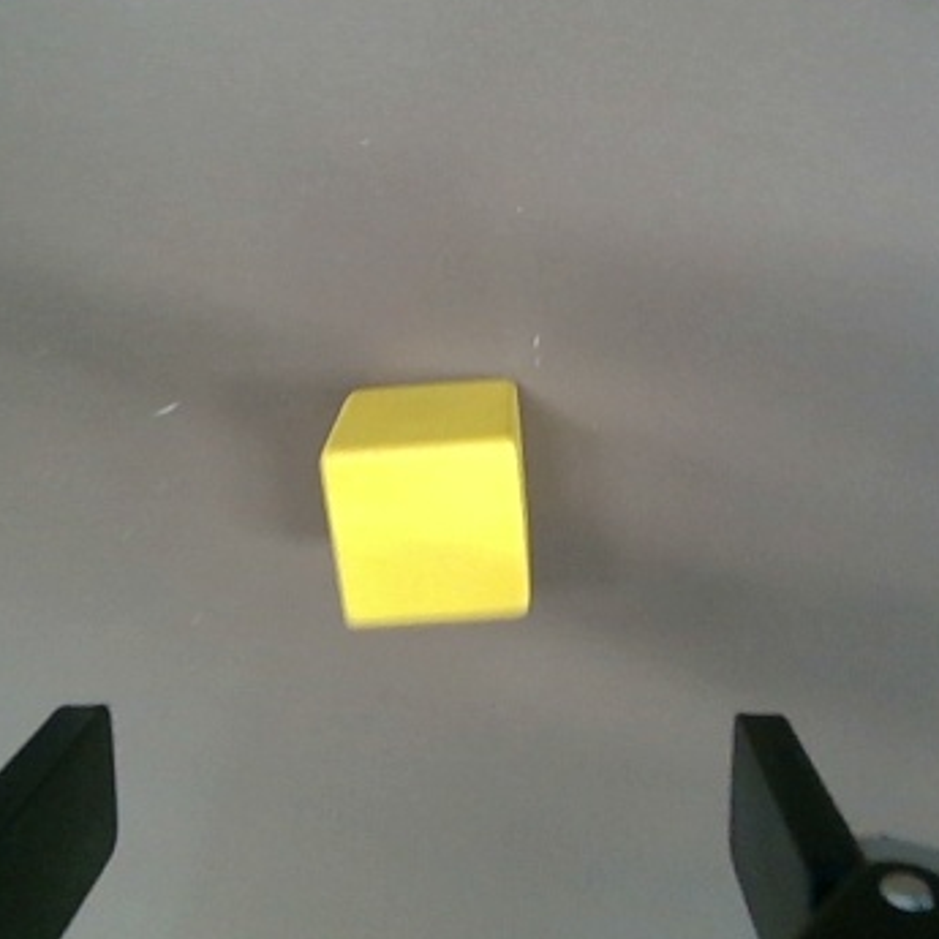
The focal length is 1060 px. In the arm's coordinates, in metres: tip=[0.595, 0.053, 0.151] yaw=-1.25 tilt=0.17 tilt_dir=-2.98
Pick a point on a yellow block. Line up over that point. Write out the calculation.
Yellow block: at (425, 504)
Going straight down, the gripper lands at: (465, 479)
Offset right in the image ≈ -0.010 m
Offset up in the image ≈ -0.006 m
Image right, in the arm's axes = (cos(yaw), sin(yaw)) = (cos(-1.25), sin(-1.25)) = (0.315, -0.949)
Image up, in the arm's axes = (-sin(yaw), cos(yaw)) = (0.949, 0.315)
Move = offset right × image right + offset up × image up = -0.010 × (0.315, -0.949) + (-0.006) × (0.949, 0.315) = (-0.009, 0.008) m
New position = tip + move = (0.595, 0.053) + (-0.009, 0.008) = (0.586, 0.061) m
Length of the move = √((-0.009)² + 0.008²) = 0.012 m
Lined up already (within 0.02 m)? 0.012 < 0.02, so yes
